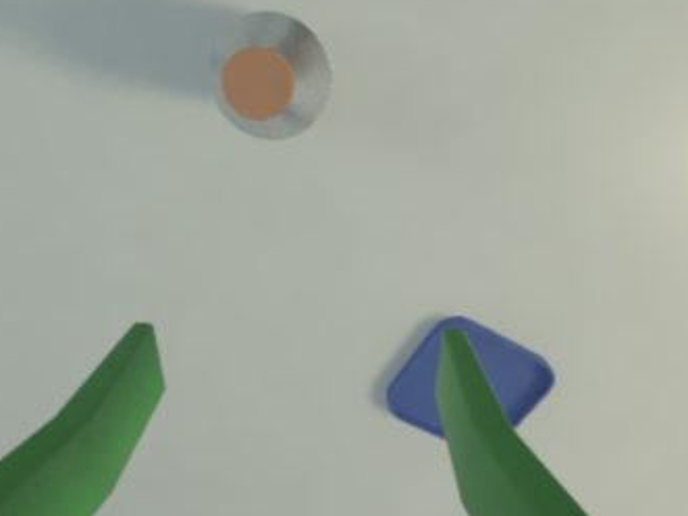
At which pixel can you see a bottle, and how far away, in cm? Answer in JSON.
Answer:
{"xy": [269, 78], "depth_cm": 18.6}

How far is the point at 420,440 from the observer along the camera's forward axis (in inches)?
18.14

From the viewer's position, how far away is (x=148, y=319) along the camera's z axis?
15.58 inches

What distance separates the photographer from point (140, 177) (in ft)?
1.122

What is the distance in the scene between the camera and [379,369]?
0.423 m

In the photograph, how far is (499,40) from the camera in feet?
1.007

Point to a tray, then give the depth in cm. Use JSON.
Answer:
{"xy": [501, 363], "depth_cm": 41.9}

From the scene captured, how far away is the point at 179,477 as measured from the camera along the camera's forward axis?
1.564 feet

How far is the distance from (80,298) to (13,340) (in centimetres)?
8.0

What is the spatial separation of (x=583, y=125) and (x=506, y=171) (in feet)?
0.204

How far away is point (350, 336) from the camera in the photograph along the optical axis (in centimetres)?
40.7

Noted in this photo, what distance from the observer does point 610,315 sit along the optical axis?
0.403 metres

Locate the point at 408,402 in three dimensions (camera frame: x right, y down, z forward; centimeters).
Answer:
(6.1, 13.6, 43.6)

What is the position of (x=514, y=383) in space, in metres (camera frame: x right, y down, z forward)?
(0.158, 0.116, 0.429)
